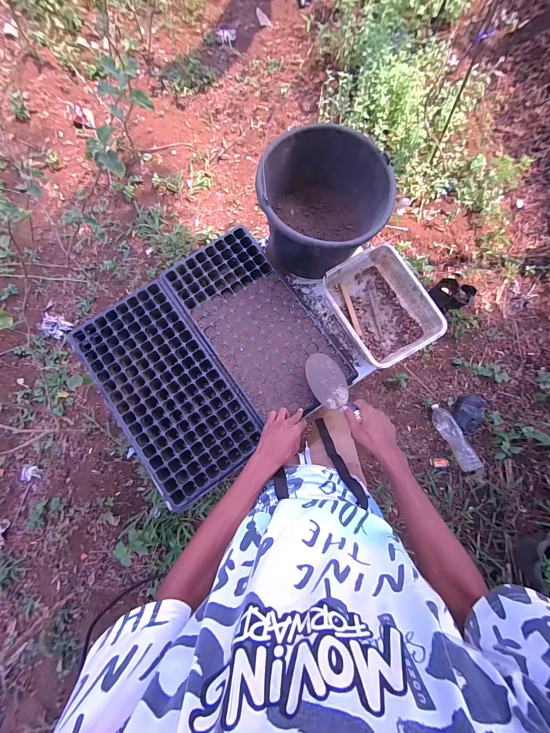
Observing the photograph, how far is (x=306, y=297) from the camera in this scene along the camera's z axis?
0.78 meters

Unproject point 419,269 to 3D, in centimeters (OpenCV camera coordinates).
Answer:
(74.5, -49.9, 141.4)

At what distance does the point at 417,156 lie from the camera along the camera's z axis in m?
1.49

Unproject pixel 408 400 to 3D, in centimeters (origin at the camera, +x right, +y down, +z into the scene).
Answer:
(69.1, 17.4, 142.4)

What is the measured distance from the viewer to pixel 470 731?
6.02 inches

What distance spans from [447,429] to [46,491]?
2041 millimetres

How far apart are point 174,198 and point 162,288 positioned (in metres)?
1.22

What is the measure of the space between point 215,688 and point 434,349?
1560mm

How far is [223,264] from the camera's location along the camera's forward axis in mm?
756

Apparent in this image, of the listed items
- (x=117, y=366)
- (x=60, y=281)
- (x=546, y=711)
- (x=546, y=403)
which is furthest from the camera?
(x=60, y=281)

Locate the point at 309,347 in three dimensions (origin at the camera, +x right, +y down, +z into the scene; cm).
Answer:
(8.8, -4.9, 71.3)

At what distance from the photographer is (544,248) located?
1.69 metres

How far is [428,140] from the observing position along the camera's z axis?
1.46 metres

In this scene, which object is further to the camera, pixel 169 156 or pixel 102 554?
pixel 169 156

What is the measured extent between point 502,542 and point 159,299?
1668mm

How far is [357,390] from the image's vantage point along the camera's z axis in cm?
146.2

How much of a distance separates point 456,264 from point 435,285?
30.4 centimetres

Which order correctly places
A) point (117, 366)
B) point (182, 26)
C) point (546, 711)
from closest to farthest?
point (546, 711)
point (117, 366)
point (182, 26)

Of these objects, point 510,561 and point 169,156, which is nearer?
point 510,561

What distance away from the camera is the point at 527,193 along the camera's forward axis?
1.74 m

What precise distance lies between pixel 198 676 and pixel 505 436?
5.087 feet

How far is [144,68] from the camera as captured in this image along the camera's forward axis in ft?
5.67

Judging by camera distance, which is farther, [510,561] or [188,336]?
[510,561]
